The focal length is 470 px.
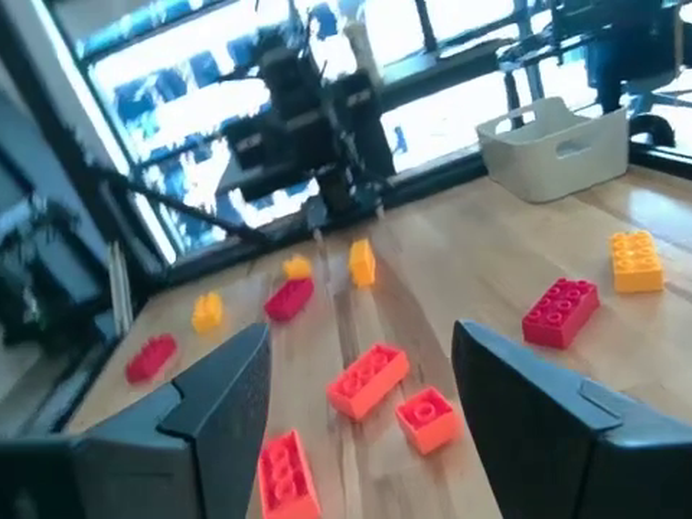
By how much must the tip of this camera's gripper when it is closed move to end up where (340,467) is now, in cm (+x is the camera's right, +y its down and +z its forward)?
(-0.9, 12.4, 21.0)

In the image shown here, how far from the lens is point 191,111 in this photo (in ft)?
10.761

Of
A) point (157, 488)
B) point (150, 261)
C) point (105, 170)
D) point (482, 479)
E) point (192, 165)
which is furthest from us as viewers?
point (192, 165)

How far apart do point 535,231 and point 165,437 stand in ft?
1.723

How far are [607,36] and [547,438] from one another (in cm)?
271.6

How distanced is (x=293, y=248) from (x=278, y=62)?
0.288 m

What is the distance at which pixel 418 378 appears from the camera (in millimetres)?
375

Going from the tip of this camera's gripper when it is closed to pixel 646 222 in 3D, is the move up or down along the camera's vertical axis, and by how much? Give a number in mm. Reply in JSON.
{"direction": "up", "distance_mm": 55}

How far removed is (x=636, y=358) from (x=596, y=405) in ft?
1.000

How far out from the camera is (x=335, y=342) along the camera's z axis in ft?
1.517

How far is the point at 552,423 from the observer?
6.8 centimetres

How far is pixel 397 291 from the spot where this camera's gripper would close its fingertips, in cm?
40.4

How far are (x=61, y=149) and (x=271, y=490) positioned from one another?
0.588 meters

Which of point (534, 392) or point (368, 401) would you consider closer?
point (534, 392)

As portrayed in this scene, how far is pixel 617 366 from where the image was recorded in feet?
1.054

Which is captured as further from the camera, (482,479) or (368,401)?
(368,401)

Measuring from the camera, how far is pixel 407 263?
564 mm

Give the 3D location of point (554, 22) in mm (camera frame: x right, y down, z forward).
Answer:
(981, -1122, 2247)

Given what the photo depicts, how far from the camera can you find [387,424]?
0.341 meters

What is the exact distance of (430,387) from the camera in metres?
0.362

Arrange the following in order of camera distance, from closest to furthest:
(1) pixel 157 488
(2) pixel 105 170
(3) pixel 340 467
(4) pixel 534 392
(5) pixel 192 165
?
1. (1) pixel 157 488
2. (4) pixel 534 392
3. (3) pixel 340 467
4. (2) pixel 105 170
5. (5) pixel 192 165

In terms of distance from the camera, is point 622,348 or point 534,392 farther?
point 622,348

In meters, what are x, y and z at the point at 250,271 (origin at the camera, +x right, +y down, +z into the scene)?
(-0.150, 0.019, 0.724)

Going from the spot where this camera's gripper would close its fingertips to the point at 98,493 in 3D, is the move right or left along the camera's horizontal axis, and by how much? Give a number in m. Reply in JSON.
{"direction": "left", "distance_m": 0.026}

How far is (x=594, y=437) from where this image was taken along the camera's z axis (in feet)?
0.196

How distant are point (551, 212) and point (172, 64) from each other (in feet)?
10.556

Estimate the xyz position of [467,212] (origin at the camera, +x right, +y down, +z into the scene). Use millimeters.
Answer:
(163, -63, 640)
